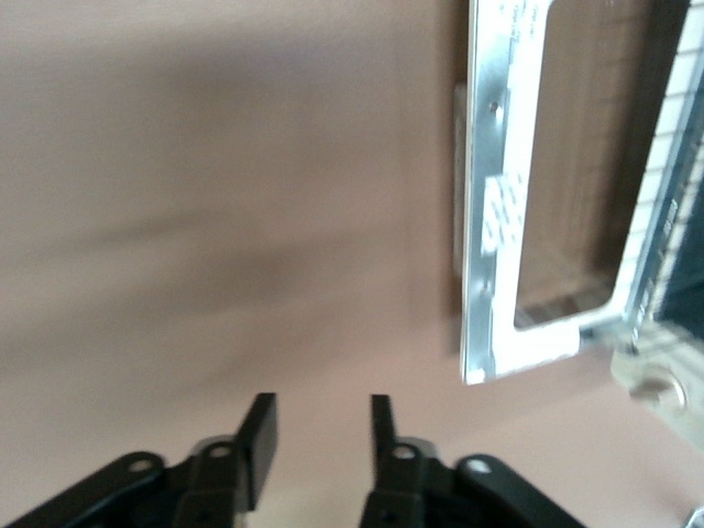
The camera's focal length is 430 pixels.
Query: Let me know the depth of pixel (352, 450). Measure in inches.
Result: From the viewpoint of this photo, pixel (352, 450) is 15.1 in away.
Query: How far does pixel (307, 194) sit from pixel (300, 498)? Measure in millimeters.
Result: The distance from pixel (300, 498) to pixel (307, 194) is 298 mm.
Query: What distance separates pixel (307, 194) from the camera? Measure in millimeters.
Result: From the viewpoint of this photo, pixel (307, 194) is 256 mm away.
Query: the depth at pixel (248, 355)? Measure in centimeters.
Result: From where the picture was taken, pixel (248, 355) is about 29.9 cm away.
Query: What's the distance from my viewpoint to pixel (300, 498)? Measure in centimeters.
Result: The distance from the camera to pixel (300, 498) is 39.5 cm.
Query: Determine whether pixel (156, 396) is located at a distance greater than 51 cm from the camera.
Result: No
